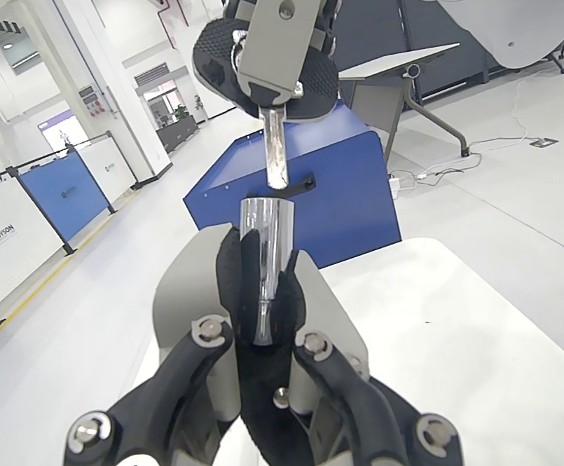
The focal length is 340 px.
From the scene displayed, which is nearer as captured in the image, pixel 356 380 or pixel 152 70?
pixel 356 380

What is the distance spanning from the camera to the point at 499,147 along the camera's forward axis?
2.42 m

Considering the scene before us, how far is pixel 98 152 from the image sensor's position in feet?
17.79

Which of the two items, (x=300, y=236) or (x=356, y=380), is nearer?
(x=356, y=380)

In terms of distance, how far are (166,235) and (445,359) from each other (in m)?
3.22

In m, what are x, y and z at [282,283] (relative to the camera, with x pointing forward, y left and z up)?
(0.115, 0.000, -0.017)

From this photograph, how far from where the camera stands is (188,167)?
233.93 inches

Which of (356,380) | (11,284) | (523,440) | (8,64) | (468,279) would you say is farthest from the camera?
(8,64)

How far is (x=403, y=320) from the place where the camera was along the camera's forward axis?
485 mm

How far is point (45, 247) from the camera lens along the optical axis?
3.78 m

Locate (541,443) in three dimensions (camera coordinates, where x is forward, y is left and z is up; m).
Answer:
(0.285, -0.238, -0.190)

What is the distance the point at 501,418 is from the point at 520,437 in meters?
0.02

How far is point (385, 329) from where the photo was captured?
1.580 ft

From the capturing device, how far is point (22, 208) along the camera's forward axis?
3.61 meters

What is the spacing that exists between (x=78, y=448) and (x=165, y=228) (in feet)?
12.13

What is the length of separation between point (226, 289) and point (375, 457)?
0.207 ft

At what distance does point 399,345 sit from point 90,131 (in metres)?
6.40

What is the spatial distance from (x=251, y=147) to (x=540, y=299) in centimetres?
114.9

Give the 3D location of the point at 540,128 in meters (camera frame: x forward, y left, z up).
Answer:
(2.453, -1.850, 0.748)

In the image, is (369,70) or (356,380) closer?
(356,380)

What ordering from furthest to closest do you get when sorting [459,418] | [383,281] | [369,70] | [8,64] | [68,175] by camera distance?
1. [8,64]
2. [68,175]
3. [369,70]
4. [383,281]
5. [459,418]

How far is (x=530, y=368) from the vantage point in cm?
35.5

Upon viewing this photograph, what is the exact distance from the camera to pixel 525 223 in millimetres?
1599
